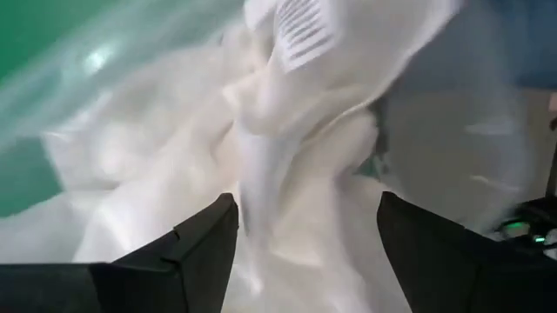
> Between point (463, 149) and point (1, 125), what's closest to the camera?
point (1, 125)
> depth of point (71, 56)
Report lengths in cm. A rough figure will do.
approx. 23 cm
> Of point (29, 66) and point (483, 279), which one is farther from the camera?
point (29, 66)
